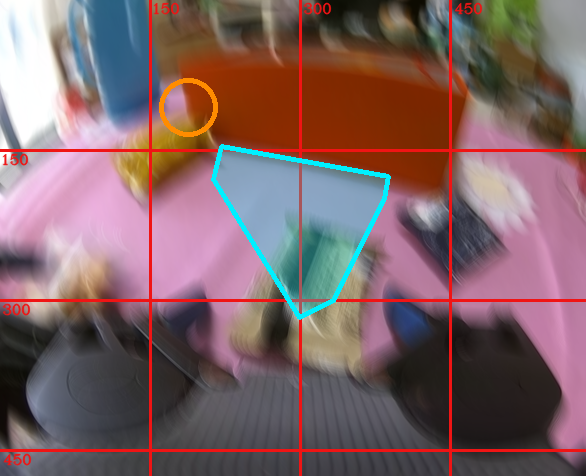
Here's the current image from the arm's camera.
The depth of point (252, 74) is 21.4 centimetres.
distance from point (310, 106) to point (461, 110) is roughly 12.4 centimetres
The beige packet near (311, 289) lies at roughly 13.7 centimetres from the camera.
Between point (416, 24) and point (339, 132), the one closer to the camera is point (339, 132).
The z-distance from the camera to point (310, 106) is 21.7 centimetres.
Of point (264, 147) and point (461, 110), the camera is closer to point (461, 110).
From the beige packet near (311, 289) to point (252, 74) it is 19.1 centimetres.
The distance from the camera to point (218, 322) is 14.5 centimetres.
